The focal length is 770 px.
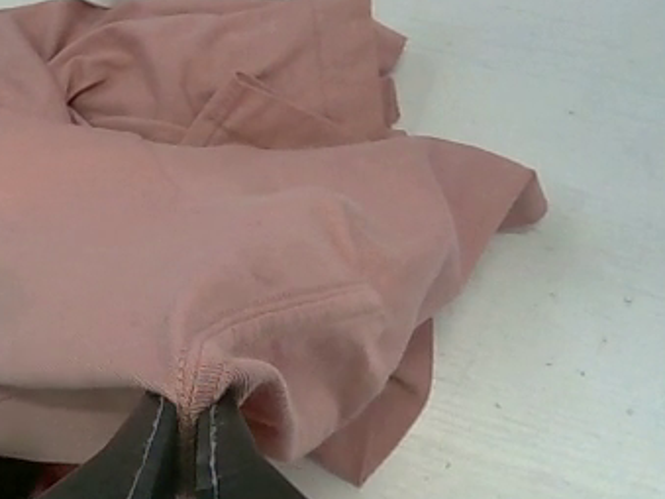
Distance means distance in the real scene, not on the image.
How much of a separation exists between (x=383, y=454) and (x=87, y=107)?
0.702 ft

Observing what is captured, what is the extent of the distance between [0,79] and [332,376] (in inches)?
10.63

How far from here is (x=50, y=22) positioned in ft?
1.309

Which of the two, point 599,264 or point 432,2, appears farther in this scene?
point 432,2

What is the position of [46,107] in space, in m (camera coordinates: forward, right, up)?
(0.348, -0.132, 0.066)

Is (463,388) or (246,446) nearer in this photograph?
(246,446)

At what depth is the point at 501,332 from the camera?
0.348 metres

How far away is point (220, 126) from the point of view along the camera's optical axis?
1.162 ft

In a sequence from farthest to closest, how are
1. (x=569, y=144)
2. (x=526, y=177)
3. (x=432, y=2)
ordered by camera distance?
1. (x=432, y=2)
2. (x=569, y=144)
3. (x=526, y=177)

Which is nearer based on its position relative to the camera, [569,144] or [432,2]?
[569,144]

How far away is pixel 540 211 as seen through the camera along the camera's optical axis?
0.341 meters

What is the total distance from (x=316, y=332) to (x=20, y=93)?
0.841 ft

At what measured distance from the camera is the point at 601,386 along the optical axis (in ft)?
1.109

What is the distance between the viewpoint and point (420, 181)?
30.8 centimetres

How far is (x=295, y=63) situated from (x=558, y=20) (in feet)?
0.442

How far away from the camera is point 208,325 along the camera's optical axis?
14.5cm

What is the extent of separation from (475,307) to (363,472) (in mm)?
90

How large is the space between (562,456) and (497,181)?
0.384 feet

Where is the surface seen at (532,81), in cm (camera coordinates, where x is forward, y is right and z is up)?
(38.8, 9.3, 7.9)

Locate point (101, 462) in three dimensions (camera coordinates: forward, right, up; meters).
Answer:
(0.099, -0.031, -0.029)

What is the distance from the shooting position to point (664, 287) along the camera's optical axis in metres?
0.352

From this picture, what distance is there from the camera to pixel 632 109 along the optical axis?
0.381 metres

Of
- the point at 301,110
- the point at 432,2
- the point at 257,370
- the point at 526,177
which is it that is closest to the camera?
the point at 257,370
